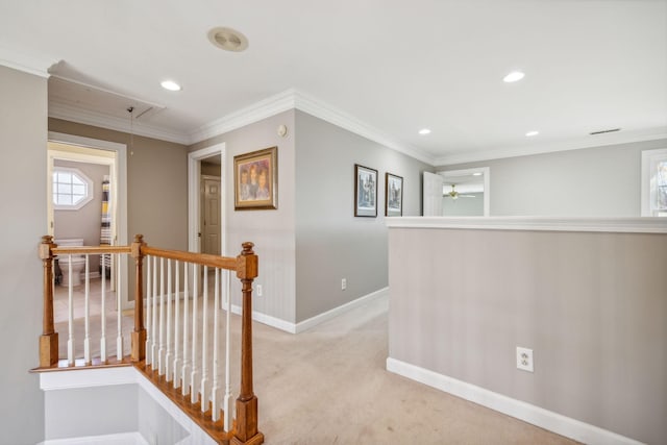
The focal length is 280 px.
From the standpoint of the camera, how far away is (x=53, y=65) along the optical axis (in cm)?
222

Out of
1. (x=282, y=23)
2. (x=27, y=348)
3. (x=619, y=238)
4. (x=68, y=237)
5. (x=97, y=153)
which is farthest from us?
(x=68, y=237)

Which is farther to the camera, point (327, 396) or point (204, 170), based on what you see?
point (204, 170)

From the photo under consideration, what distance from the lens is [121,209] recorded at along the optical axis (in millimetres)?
3488

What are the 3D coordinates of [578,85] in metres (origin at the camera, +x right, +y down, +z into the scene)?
(2.30, -1.28, 2.64)

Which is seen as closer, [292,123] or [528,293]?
[528,293]

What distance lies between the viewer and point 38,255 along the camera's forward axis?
2.18m

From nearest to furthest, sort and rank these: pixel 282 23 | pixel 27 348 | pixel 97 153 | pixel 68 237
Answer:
pixel 282 23 < pixel 27 348 < pixel 97 153 < pixel 68 237

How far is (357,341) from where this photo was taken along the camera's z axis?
267 centimetres

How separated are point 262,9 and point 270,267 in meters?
2.26

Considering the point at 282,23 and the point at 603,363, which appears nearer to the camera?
the point at 603,363

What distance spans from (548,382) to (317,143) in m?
2.68

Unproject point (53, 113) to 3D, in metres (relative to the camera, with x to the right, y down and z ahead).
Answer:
(-2.98, -1.17, 2.99)

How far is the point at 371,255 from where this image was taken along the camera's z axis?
156 inches

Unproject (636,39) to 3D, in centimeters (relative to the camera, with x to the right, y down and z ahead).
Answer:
(209, -127, 194)

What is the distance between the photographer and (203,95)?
2.82m

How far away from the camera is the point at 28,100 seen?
216cm

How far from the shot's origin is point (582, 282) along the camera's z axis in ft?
4.80

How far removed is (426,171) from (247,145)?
11.8ft

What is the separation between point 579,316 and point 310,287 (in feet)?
7.13

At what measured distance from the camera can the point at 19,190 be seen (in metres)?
2.12

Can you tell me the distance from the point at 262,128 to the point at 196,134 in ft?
4.66

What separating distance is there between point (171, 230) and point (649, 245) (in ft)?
15.1
